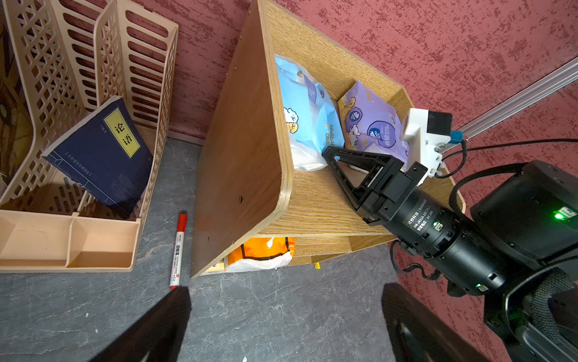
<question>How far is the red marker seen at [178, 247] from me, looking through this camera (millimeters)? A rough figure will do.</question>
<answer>I'd estimate 427 millimetres.</answer>
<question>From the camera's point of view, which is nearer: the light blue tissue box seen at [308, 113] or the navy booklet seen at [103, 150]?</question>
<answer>Looks like the light blue tissue box.</answer>
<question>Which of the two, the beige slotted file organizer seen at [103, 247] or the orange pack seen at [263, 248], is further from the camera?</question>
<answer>The beige slotted file organizer, it's more distant.</answer>
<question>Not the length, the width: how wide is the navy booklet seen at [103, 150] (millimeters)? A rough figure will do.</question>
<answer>169 millimetres or so.</answer>
